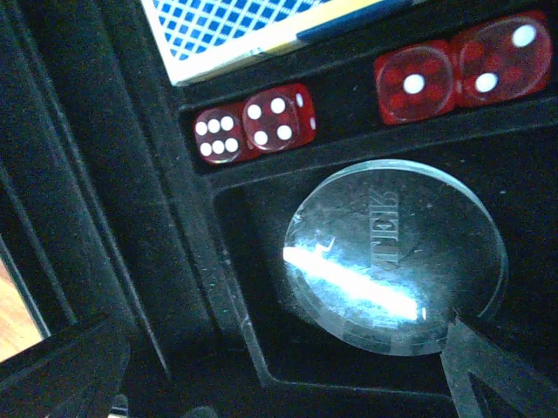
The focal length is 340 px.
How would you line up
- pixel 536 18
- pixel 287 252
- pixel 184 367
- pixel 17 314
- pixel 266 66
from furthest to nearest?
pixel 17 314
pixel 184 367
pixel 287 252
pixel 266 66
pixel 536 18

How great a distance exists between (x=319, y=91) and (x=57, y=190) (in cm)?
11.9

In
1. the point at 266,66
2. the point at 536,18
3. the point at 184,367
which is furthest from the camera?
the point at 184,367

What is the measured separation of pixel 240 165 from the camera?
0.097 m

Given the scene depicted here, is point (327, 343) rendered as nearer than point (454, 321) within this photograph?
No

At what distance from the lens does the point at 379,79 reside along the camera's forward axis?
3.01 inches

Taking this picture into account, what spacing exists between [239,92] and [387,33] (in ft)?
0.128

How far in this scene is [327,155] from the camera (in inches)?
3.56

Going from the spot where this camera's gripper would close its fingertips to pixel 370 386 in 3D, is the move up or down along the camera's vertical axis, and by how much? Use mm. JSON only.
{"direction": "down", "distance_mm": 21}

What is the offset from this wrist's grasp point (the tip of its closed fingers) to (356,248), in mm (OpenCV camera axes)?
(22, -22, 5)

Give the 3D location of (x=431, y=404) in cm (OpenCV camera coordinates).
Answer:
(4.4, 5.6, 9.7)

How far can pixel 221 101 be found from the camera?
9.4 centimetres

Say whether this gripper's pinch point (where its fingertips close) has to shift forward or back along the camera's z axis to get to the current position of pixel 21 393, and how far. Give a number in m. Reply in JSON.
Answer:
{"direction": "back", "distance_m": 0.037}

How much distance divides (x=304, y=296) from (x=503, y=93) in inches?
3.08

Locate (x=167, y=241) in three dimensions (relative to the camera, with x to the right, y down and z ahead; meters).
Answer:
(-0.044, 0.013, 0.134)

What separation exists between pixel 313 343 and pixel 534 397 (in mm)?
75

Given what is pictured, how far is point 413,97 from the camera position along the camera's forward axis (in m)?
0.075

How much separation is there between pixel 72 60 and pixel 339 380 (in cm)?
13.9

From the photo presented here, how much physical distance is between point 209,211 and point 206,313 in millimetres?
58

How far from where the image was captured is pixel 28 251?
14.0 centimetres

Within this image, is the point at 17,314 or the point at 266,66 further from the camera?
the point at 17,314

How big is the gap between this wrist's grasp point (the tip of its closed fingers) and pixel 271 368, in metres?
0.031

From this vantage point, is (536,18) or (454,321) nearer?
(536,18)

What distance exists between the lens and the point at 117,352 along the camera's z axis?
89 millimetres

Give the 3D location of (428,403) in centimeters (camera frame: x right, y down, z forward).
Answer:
(4.3, 5.6, 9.8)

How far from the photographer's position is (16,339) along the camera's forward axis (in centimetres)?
22.4

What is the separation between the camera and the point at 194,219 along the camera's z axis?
0.129 meters
